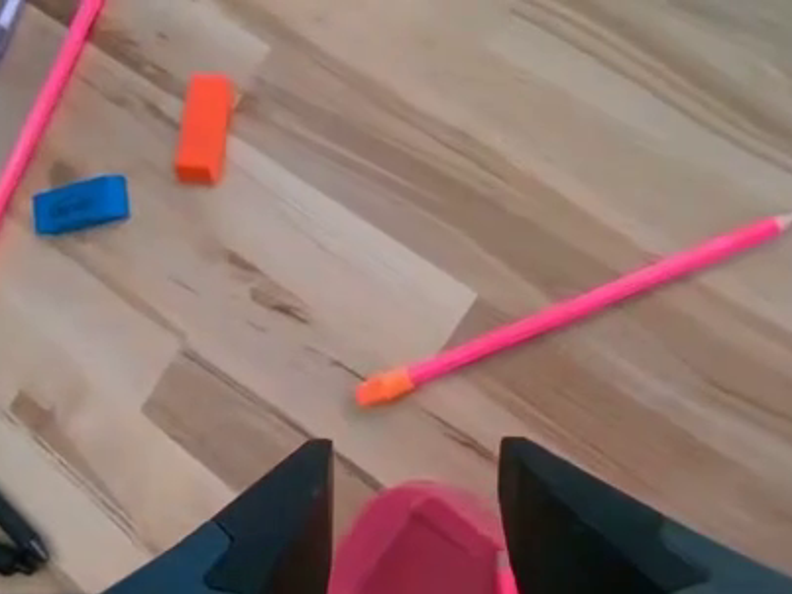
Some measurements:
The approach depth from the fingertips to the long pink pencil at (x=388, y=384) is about 147 mm.
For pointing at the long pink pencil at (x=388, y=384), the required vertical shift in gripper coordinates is down.
